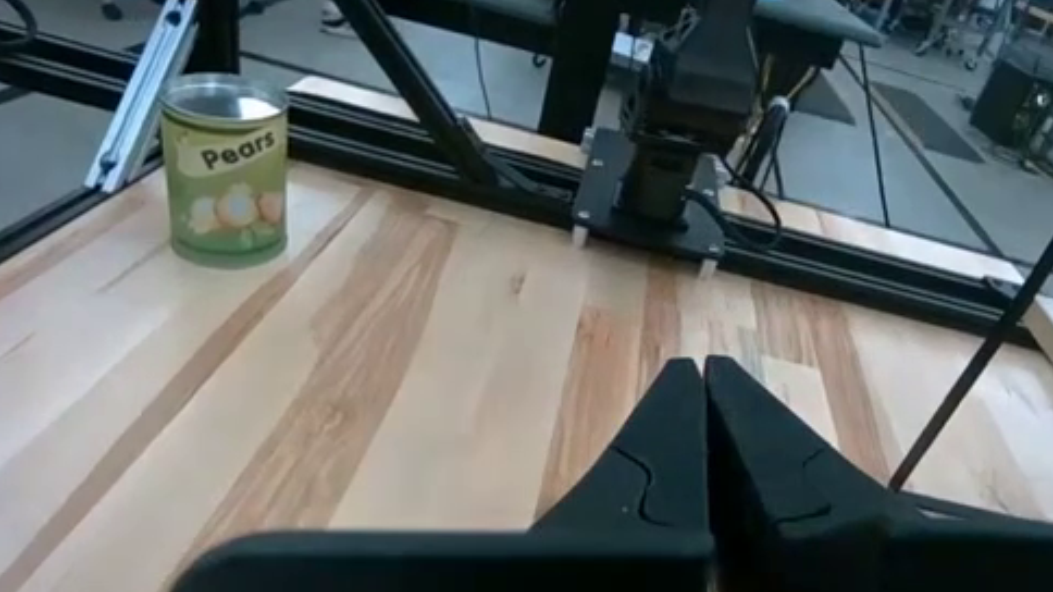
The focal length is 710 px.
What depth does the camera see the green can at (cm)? 40.3cm
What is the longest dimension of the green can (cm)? 11.7cm
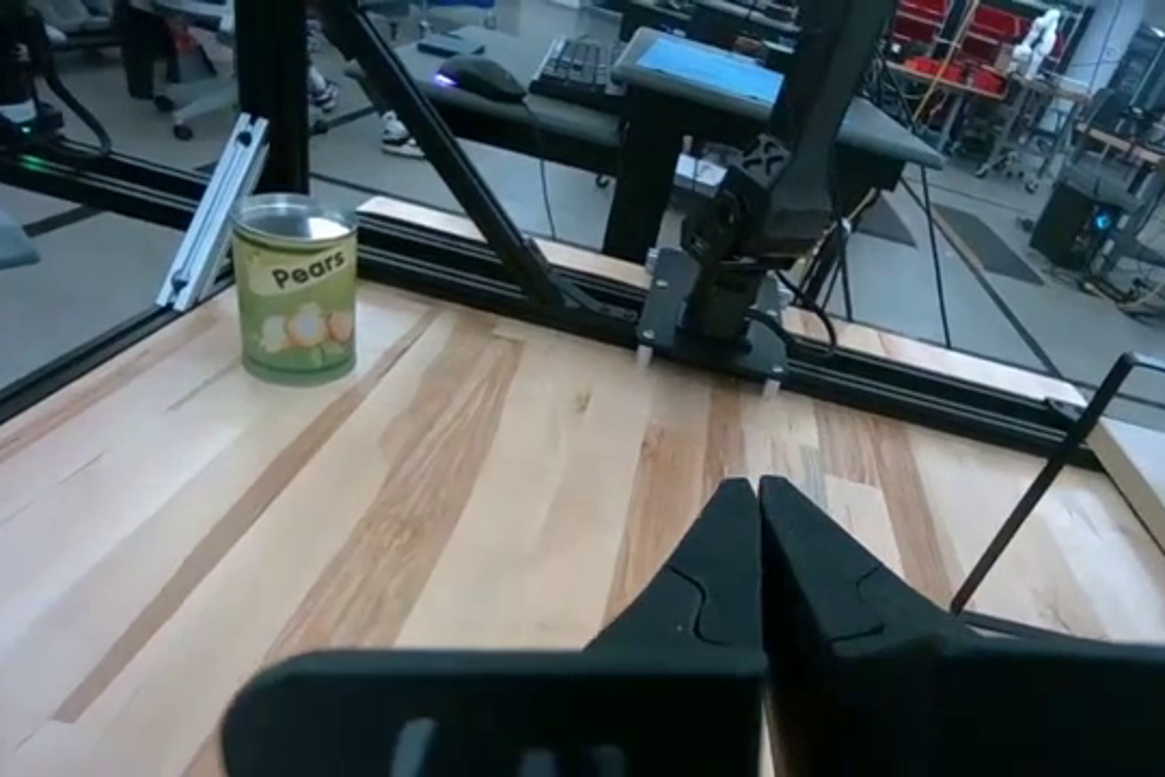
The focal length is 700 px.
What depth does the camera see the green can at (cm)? 40.3cm
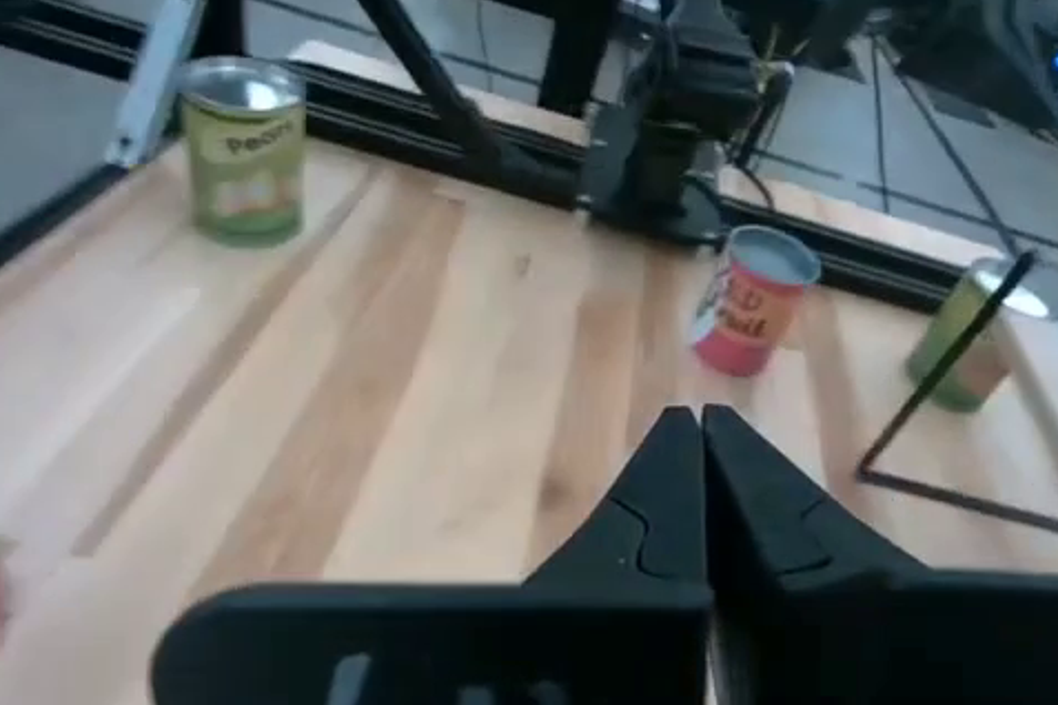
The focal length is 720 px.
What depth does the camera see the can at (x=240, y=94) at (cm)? 42.7cm
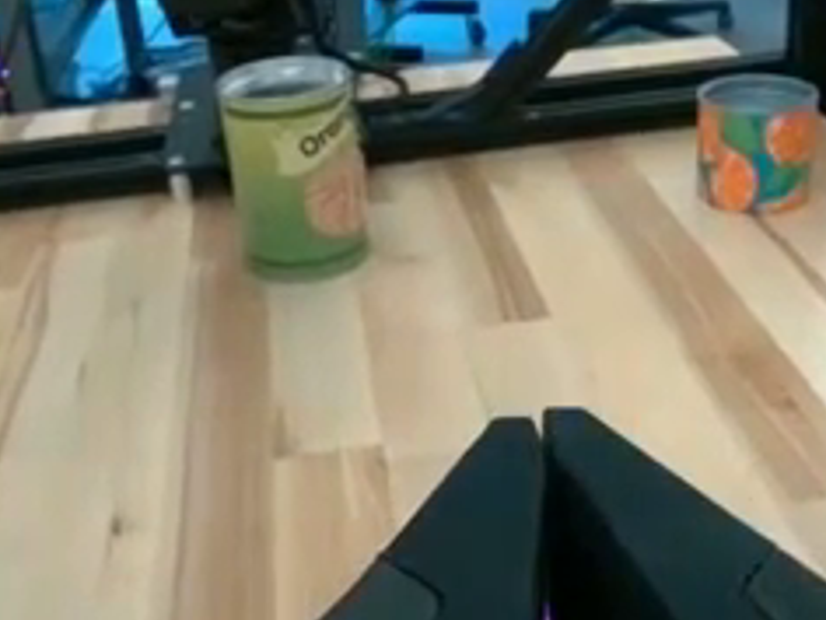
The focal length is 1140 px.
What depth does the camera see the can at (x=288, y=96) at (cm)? 56.5cm
